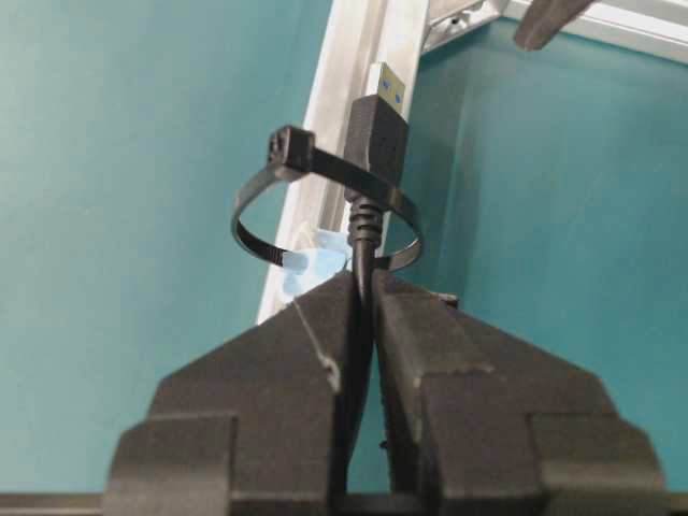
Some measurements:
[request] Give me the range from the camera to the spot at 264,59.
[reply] 242 millimeters
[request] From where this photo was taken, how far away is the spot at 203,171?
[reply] 225 millimeters
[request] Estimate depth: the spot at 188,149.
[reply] 227 millimeters
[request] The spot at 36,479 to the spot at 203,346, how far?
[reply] 57 millimeters
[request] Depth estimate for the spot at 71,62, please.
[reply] 232 millimeters
